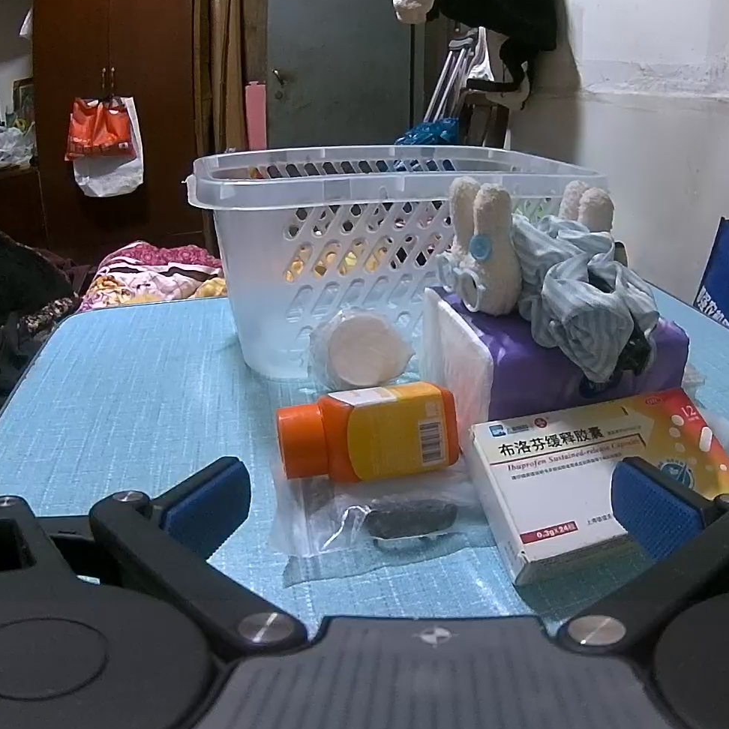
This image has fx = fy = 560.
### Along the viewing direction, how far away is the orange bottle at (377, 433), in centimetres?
roughly 23.9 cm

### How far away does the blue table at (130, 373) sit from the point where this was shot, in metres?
roughly 0.345 m

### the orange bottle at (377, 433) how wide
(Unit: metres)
roughly 0.041 m

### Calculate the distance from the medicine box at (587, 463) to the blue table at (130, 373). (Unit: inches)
roughly 11.8 in

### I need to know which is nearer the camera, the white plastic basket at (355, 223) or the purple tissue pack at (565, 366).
the purple tissue pack

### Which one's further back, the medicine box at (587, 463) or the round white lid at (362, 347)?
the round white lid

